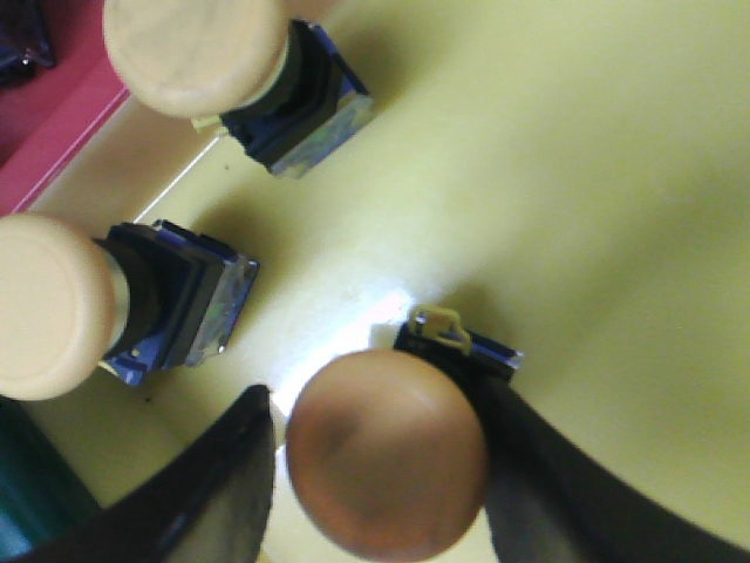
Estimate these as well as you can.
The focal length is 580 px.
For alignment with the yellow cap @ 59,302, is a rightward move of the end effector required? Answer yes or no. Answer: No.
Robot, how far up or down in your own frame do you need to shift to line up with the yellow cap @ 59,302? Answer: Go 0.023m up.
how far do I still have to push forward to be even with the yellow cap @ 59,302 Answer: Around 0.009m to go.
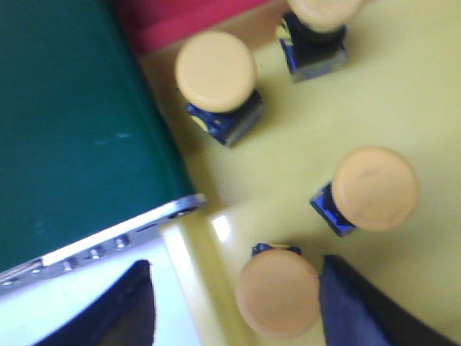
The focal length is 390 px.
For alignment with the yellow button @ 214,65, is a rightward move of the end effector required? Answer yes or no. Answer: No.
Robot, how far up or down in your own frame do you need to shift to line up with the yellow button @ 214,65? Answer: Go 0.057m up.
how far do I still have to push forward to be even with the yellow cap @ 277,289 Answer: Around 0.048m to go.
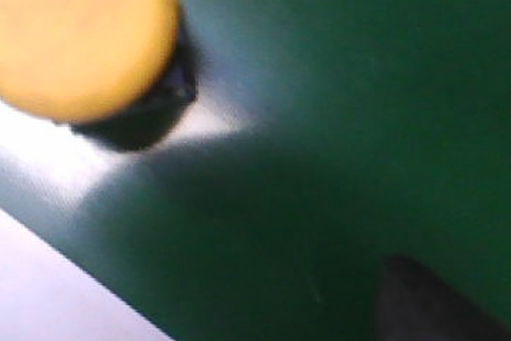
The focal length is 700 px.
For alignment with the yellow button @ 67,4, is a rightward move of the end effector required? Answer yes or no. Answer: No.
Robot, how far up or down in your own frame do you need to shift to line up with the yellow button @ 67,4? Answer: Go 0.052m up.
